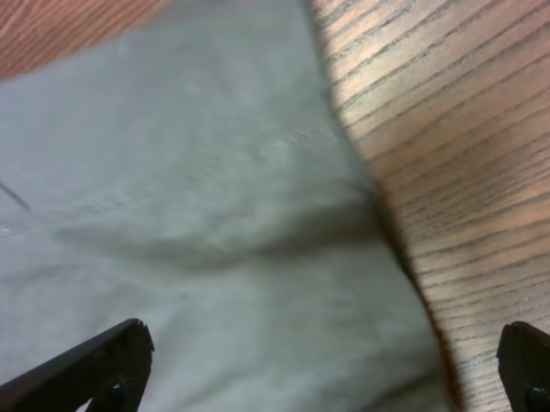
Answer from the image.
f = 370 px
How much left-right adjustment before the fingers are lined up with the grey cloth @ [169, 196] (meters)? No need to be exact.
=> Left: 0.09 meters.
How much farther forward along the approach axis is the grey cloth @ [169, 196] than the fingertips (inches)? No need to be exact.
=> 5 inches.
